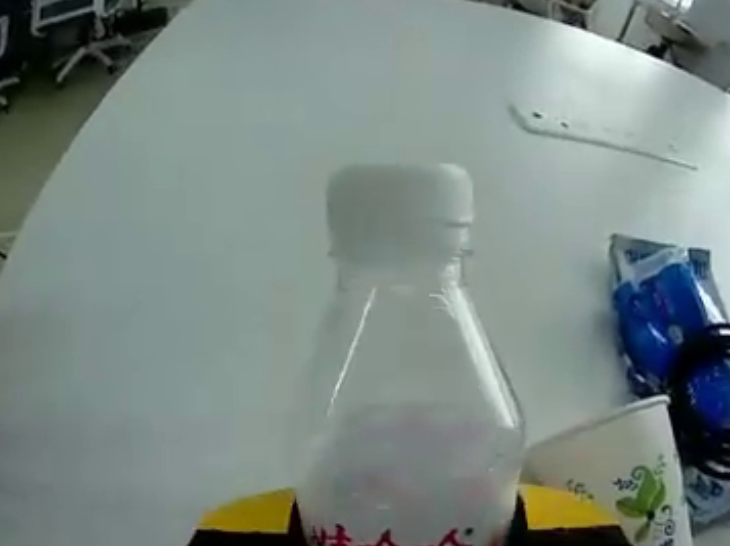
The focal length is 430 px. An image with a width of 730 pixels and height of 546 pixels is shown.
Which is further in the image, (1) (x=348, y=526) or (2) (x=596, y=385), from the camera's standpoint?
(2) (x=596, y=385)

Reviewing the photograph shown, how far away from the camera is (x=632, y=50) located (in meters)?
0.86

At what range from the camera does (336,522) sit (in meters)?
0.08

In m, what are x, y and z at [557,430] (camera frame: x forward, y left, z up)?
(0.201, -0.101, -0.083)

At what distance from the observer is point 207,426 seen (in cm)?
18.7

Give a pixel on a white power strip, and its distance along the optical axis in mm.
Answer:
(602, 135), 435 mm

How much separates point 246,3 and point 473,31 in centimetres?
39.1

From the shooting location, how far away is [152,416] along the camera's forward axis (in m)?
0.19

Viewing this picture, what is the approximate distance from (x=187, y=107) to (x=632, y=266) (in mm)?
401

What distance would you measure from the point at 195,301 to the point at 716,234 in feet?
1.63

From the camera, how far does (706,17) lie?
1847 millimetres

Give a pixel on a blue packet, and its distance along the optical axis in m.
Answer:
[665, 317], 0.231 m

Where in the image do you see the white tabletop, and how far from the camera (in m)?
(254, 164), 0.317 m

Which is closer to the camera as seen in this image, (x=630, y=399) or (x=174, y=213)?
(x=630, y=399)

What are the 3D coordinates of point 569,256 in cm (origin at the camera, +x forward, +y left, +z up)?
(29.0, -14.9, 1.4)

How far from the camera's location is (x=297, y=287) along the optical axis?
0.25 metres

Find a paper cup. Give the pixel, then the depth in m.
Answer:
(626, 483), 0.128 m

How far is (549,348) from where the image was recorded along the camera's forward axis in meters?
0.23

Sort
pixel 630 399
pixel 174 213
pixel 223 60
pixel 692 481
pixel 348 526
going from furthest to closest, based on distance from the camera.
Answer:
pixel 223 60
pixel 174 213
pixel 630 399
pixel 692 481
pixel 348 526

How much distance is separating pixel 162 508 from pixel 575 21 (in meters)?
3.05

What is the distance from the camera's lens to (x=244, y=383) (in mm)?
204
